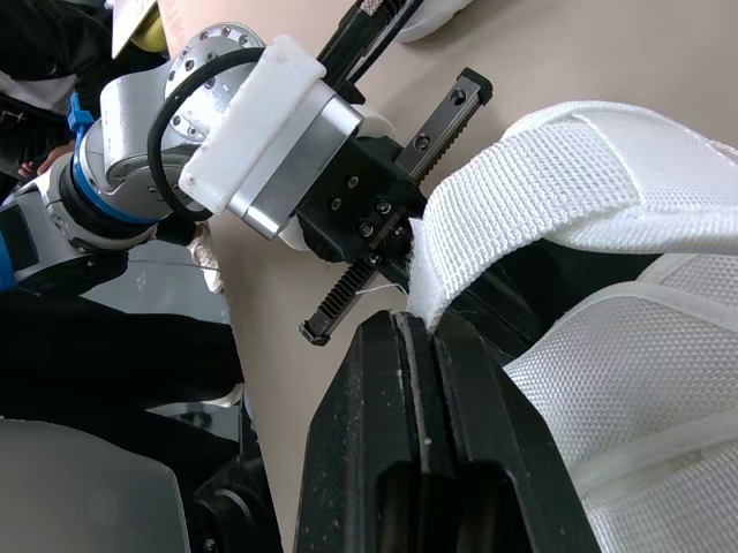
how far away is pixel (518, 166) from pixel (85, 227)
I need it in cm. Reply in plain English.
Straight line: 26.8 centimetres.
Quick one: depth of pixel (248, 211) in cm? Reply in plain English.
About 12.2 centimetres.
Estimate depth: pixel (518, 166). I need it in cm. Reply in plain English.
I'd estimate 7.5 centimetres.
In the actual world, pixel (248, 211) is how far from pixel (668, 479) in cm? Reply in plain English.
~11.3 centimetres
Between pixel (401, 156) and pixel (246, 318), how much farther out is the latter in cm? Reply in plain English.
Something like 15.4 centimetres.
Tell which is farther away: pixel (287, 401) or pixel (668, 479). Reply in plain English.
Pixel (287, 401) lies farther out.
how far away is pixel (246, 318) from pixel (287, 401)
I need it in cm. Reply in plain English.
I'd say 7.2 centimetres.
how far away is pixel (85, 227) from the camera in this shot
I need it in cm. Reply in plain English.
About 26.2 centimetres.
